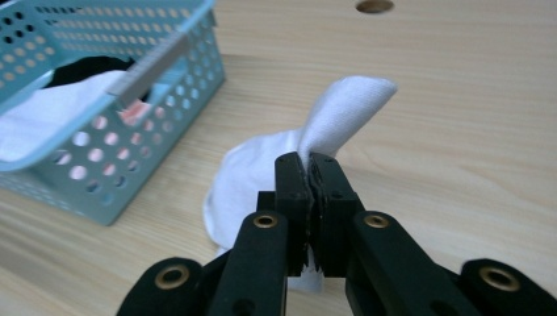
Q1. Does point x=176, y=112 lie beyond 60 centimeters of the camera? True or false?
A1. false

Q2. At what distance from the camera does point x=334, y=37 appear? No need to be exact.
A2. 34 centimeters

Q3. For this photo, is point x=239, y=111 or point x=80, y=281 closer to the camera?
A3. point x=80, y=281

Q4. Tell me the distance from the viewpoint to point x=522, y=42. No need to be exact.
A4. 29 centimeters

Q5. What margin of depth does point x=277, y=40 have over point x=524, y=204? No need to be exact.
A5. 18 centimeters

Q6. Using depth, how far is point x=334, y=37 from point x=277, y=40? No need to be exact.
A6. 7 centimeters

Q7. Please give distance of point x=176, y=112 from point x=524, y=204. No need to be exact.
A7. 27 centimeters

